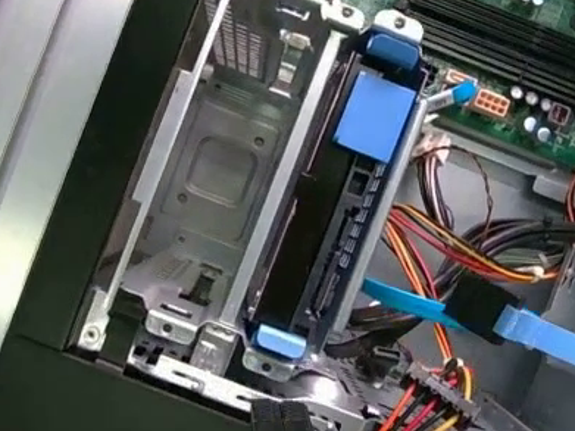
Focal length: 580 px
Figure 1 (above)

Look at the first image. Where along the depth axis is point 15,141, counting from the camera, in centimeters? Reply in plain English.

34.5cm or so.

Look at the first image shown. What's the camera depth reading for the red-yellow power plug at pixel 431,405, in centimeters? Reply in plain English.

Its depth is about 18.7cm.

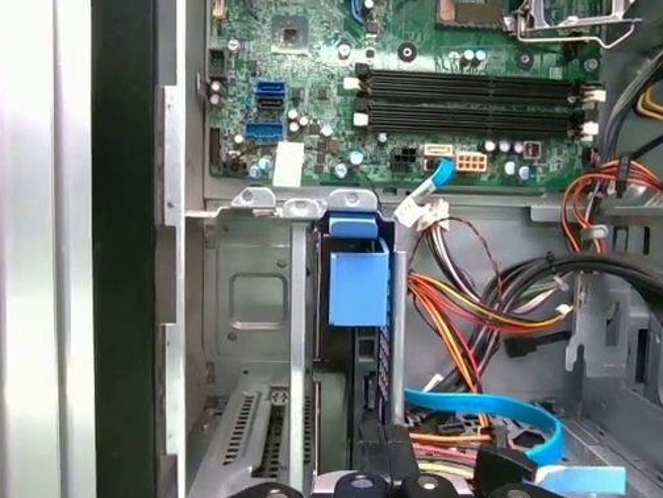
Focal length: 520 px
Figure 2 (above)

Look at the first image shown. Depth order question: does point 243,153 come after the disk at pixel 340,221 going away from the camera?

yes

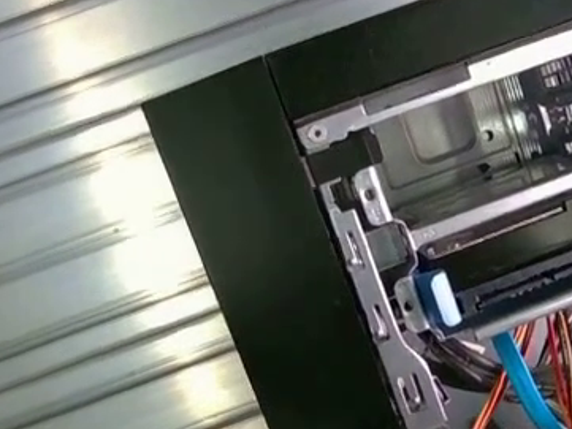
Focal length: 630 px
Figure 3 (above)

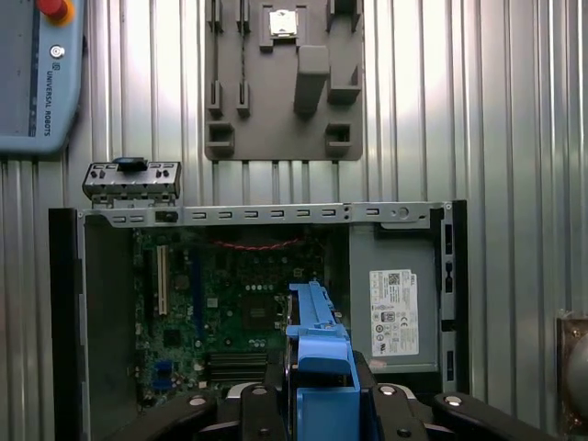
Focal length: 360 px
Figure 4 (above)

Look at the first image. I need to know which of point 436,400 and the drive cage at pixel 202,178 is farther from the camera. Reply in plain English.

The farther one is the drive cage at pixel 202,178.

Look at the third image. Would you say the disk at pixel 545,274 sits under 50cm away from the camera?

yes

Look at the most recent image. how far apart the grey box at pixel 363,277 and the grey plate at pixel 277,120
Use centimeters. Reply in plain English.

approx 25.2cm

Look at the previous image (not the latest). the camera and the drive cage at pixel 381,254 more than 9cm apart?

yes

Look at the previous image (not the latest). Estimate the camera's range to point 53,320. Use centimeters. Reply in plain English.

35.6cm, roughly.

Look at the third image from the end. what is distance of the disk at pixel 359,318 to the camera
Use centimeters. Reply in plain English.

The camera is 18.6cm from the disk at pixel 359,318.

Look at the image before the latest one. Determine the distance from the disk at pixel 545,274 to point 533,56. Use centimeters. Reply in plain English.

About 6.9cm.

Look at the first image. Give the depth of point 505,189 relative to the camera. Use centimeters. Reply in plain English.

36.0cm.

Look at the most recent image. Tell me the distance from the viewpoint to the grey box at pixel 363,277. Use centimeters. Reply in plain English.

That's 32.8cm.

